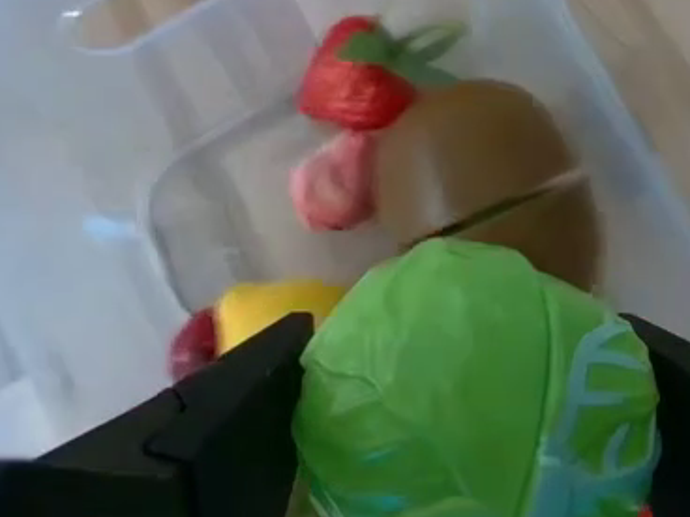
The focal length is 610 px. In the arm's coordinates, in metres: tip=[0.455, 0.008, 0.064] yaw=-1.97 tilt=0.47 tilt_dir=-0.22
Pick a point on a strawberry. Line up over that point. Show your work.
Strawberry: pixel (368, 68)
Where the gripper would land: (473, 346)
Gap right in the picture: about -0.026 m
Gap up in the picture: about 0.066 m
Picture right, in the arm's axes = (cos(yaw), sin(yaw)) = (cos(-1.97), sin(-1.97)) = (-0.389, -0.921)
Picture up, in the arm's axes = (-sin(yaw), cos(yaw)) = (0.921, -0.389)
Move = gap right * picture right + gap up * picture up = -0.026 * (-0.389, -0.921) + 0.066 * (0.921, -0.389) = (0.071, -0.002) m
Goal = tip + move = (0.455, 0.008) + (0.071, -0.002) = (0.526, 0.006) m
Distance to move = sqrt(0.071^2 + (-0.002)^2) = 0.071 m
Lined up already (within 0.02 m)? 0.071 >= 0.02, so no
